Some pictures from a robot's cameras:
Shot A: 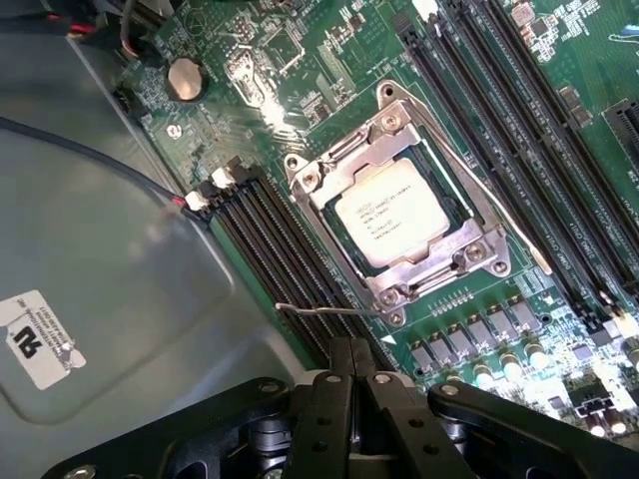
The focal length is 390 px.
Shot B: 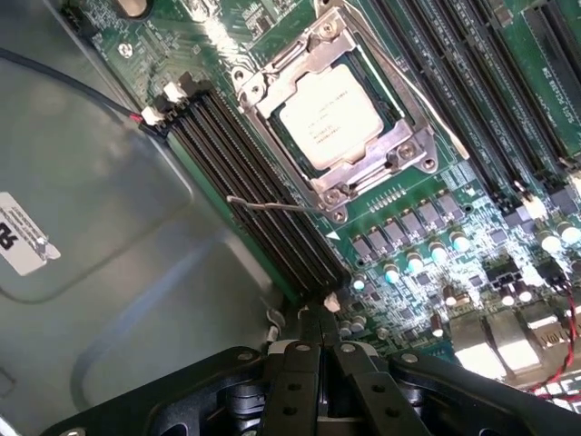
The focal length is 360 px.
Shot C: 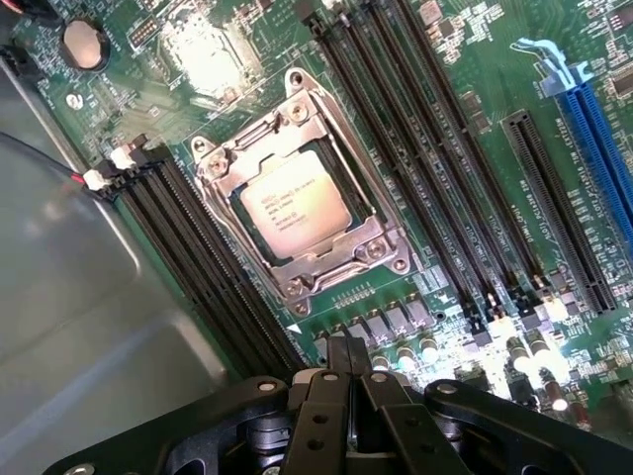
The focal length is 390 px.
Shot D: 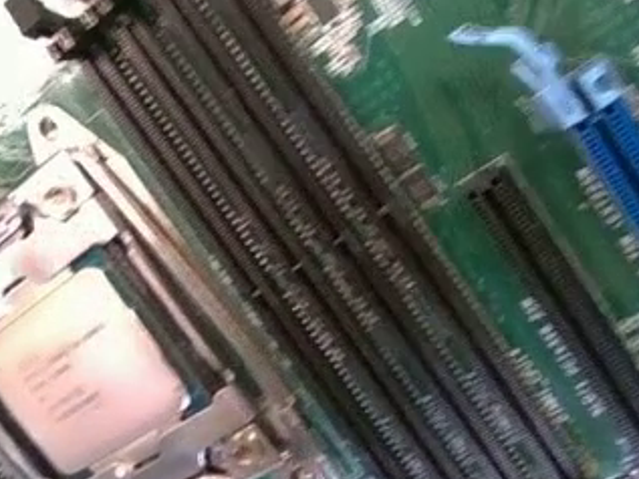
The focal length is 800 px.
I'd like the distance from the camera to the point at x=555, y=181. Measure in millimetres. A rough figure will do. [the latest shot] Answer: 154
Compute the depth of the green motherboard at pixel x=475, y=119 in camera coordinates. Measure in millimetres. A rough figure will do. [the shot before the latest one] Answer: 157
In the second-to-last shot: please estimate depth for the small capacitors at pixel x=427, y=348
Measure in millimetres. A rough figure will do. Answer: 187
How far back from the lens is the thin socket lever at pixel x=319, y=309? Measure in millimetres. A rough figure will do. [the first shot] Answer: 210
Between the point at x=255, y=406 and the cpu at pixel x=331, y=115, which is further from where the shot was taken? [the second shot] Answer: cpu at pixel x=331, y=115
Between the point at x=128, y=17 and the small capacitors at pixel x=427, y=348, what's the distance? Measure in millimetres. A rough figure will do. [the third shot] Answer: 208
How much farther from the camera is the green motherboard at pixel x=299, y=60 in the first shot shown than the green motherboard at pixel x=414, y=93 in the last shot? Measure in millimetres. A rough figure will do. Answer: 30
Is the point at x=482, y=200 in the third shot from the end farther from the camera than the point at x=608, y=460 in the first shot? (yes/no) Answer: Yes.
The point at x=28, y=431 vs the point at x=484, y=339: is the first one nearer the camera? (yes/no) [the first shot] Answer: Yes.
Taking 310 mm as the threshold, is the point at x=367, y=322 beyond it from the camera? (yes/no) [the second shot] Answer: No.
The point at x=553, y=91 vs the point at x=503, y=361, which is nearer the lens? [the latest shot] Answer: point at x=553, y=91
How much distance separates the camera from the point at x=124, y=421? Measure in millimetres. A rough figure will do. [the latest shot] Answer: 175
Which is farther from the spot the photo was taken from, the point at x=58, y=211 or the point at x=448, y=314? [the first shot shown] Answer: point at x=448, y=314
